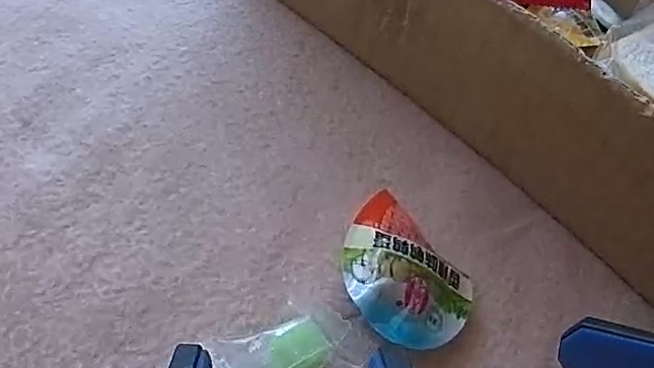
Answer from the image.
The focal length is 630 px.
1. Loading items starting from the right side of the image, is the round jelly cup loaded after or before the small green candy seen at (291, 353)?
before
2. Suppose you trimmed away the left half of the picture. Would most of the low cardboard box seen at (463, 57) remain?
yes
3. If the robot grabbed the round jelly cup when it meant to grab the small green candy seen at (291, 353), did it err to the right or left?
right
4. Which way must the camera pan, left or right, for the low cardboard box seen at (463, 57) to arrive at the middle of the frame?
right
